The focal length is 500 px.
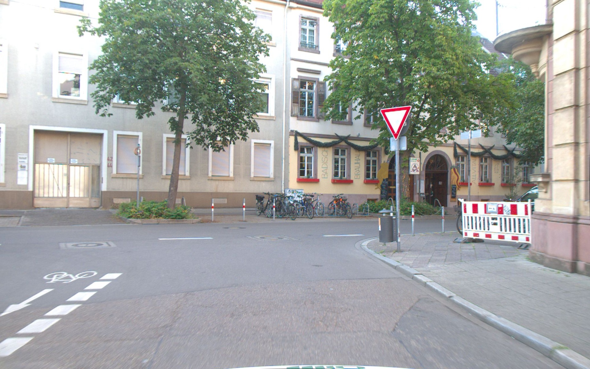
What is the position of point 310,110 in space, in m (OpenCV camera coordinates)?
(0.70, -4.25, 31.32)

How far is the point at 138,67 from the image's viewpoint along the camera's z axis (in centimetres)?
1760

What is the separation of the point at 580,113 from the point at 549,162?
4.05ft

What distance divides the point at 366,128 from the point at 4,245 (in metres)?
24.0

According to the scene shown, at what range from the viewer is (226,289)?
7.28 meters

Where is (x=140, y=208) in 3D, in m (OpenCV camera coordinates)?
(-6.37, 1.03, 19.88)

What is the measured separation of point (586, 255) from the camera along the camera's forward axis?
8.20m

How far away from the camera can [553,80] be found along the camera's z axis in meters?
9.32

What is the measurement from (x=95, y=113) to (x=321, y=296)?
2141 centimetres

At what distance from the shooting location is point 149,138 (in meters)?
26.1

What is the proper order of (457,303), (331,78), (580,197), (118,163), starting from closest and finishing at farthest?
(457,303) < (580,197) < (118,163) < (331,78)

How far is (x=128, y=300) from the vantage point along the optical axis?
6.63 metres

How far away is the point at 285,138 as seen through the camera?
97.7 feet

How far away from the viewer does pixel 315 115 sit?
31.0 m

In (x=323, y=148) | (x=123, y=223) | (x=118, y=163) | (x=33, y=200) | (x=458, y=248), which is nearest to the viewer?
(x=458, y=248)

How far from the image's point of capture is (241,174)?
28.5 meters

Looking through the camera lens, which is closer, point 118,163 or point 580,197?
point 580,197

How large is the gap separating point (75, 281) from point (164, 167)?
19.0m

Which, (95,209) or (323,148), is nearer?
(95,209)

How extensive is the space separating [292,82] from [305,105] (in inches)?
72.9

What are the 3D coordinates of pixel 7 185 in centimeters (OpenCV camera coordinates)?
(-1368, 18, 2318)

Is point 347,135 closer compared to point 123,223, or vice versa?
point 123,223

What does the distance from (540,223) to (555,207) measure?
61cm
